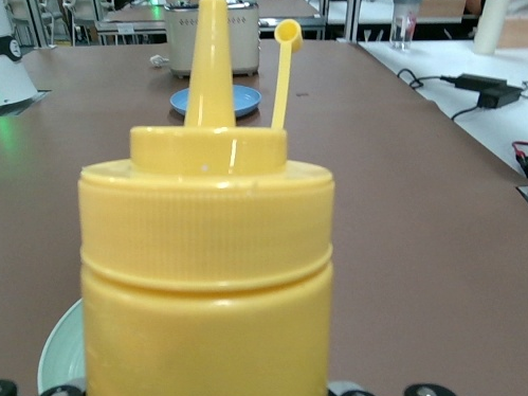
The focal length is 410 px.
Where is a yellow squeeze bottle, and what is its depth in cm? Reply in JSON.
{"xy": [206, 276], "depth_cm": 7.7}
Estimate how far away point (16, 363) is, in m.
0.35
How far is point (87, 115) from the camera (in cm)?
88.1
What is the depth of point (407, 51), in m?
1.39
